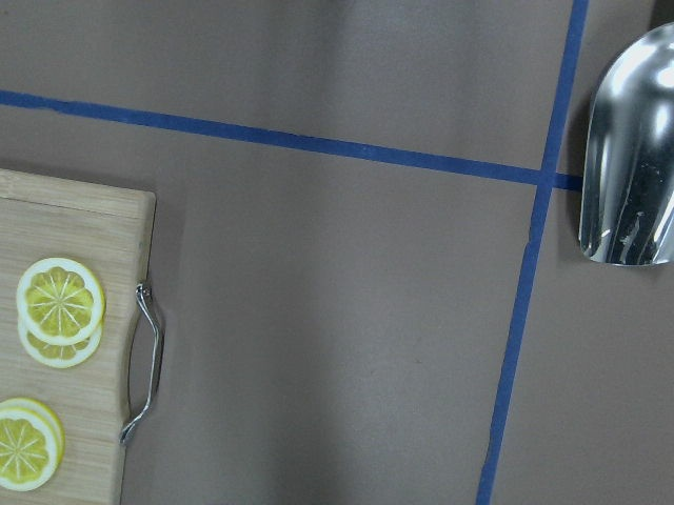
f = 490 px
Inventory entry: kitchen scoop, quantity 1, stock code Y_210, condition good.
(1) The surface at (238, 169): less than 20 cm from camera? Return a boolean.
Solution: False
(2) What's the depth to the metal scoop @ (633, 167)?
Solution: Approximately 30.5 cm.
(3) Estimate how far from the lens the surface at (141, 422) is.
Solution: Approximately 35.2 cm.
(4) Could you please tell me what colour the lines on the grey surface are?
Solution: Blue
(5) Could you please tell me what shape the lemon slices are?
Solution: Round
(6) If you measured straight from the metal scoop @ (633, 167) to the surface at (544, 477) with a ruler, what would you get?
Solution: Approximately 22.0 cm.
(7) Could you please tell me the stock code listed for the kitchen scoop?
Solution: Y_210
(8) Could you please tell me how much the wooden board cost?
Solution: I can't tell from the photo.
